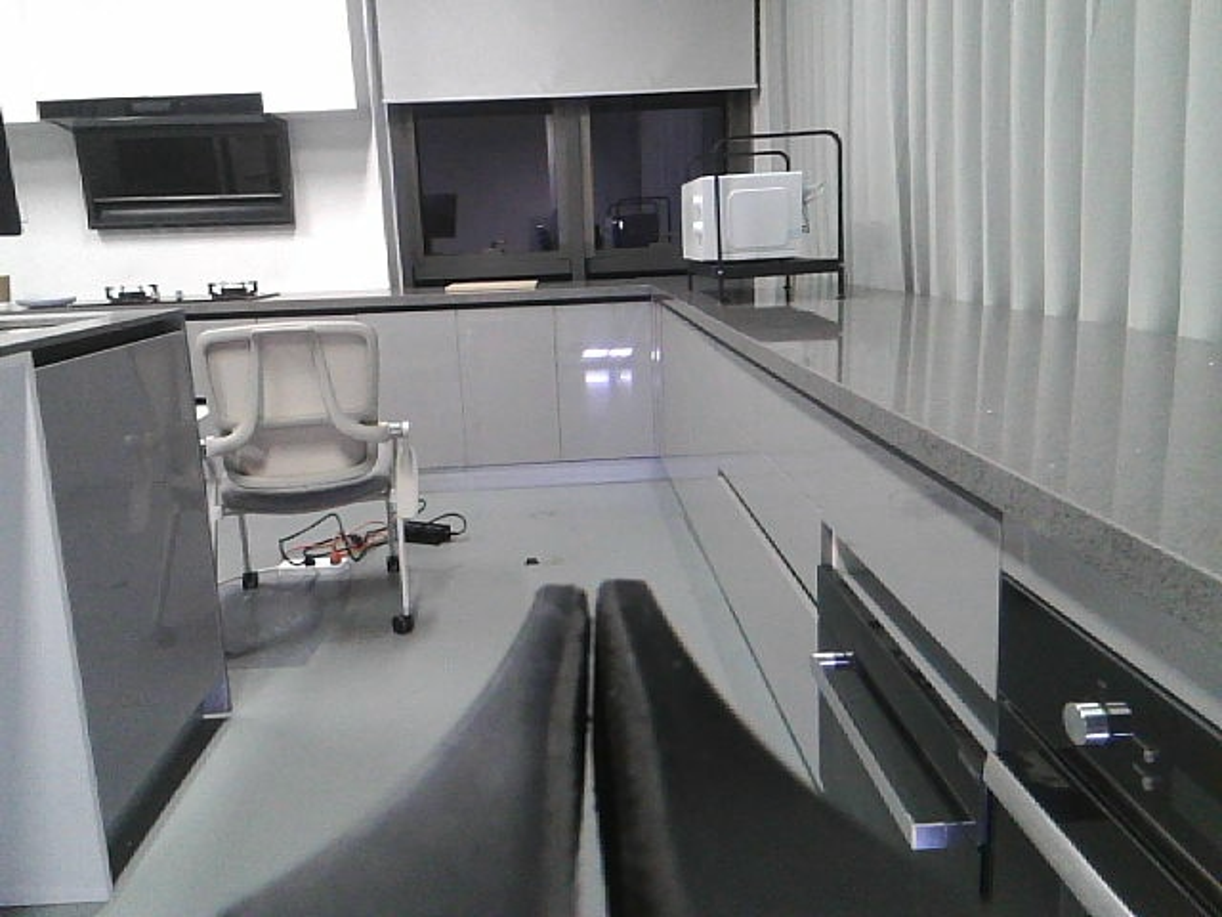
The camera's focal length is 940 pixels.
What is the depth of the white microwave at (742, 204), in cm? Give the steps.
True size ≈ 23.1 cm
Edges: (741, 175), (744, 259)
Size in pixels = √((744 - 741)² + (259 - 175)²) = 84 px
Distance = focal length × true size / size in pixels = 940 × 23.1 / 84 = 258.5 cm
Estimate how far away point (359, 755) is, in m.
1.943
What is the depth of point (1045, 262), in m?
1.954
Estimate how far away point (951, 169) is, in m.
2.375
